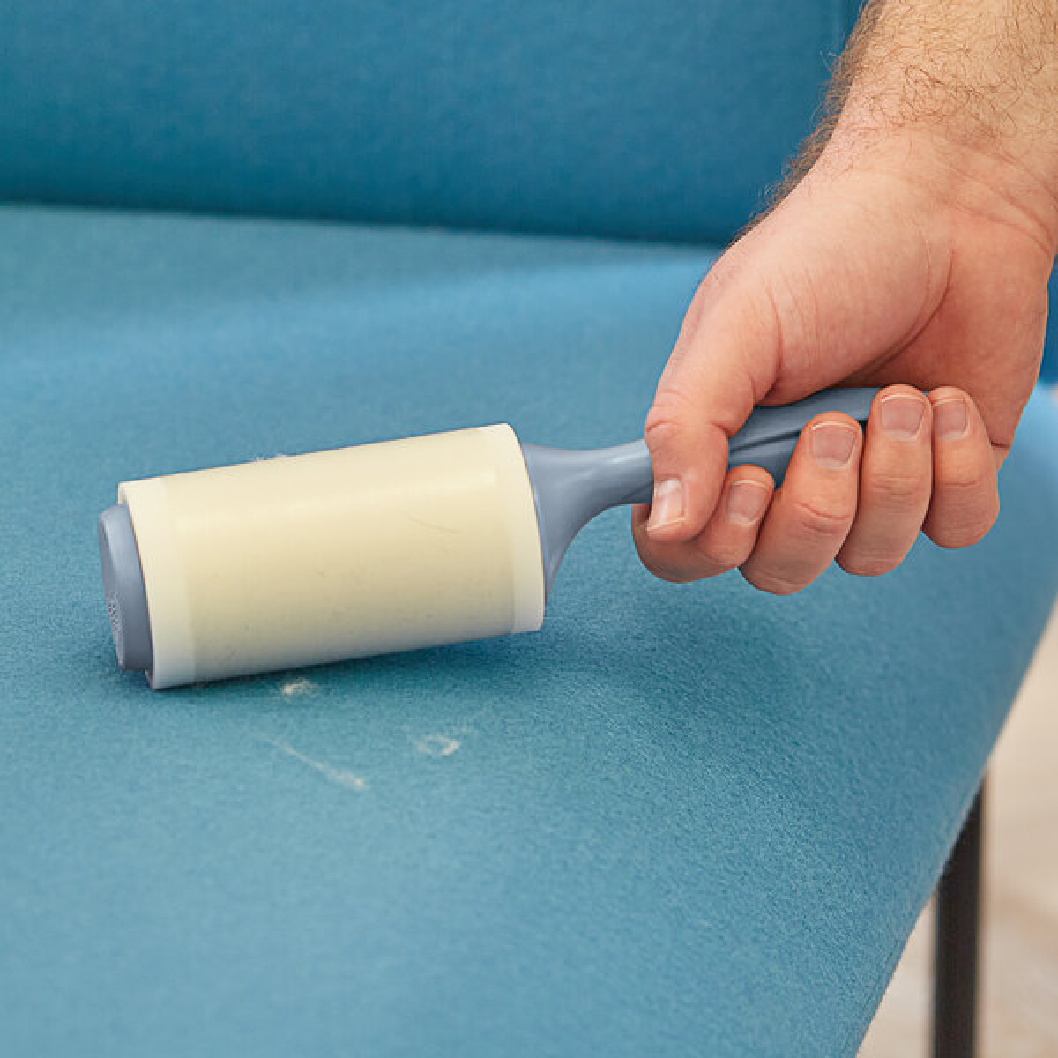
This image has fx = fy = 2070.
The maximum extent of the gray end cap of roller at (124,589) is roughly four centimetres.
A gripper closing on the lint roller at (369,543) needs an opening of about five centimetres.
The camera sees the gray roller handle at a depth of fifty-six centimetres.
